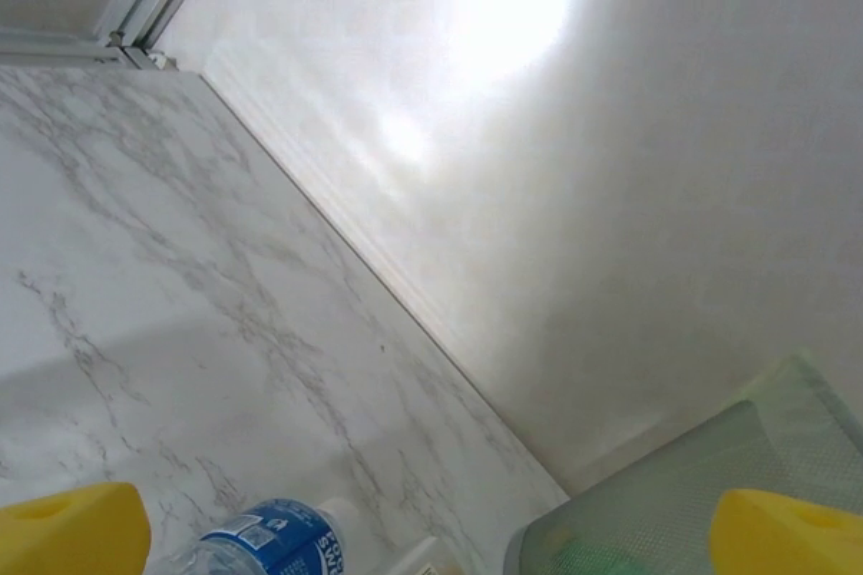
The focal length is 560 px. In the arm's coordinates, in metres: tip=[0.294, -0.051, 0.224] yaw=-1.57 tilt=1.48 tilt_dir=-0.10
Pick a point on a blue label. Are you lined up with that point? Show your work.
Blue label: at (304, 567)
Spot straight below the gripper: below the image
Error right in the image ≈ 0.075 m
Error up in the image ≈ 0.082 m
Image right, in the arm's axes = (cos(yaw), sin(yaw)) = (cos(-1.57), sin(-1.57)) = (0.001, -1.000)
Image up, in the arm's axes = (-sin(yaw), cos(yaw)) = (1.000, 0.001)
Move = error right × image right + error up × image up = 0.075 × (0.001, -1.000) + 0.082 × (1.000, 0.001) = (0.082, -0.075) m
Goal = tip + move = (0.294, -0.051) + (0.082, -0.075) = (0.376, -0.126) m
Distance to move = √(0.082² + (-0.075)²) = 0.111 m
Lined up (within 0.02 m)? 0.111 ≥ 0.02, so no
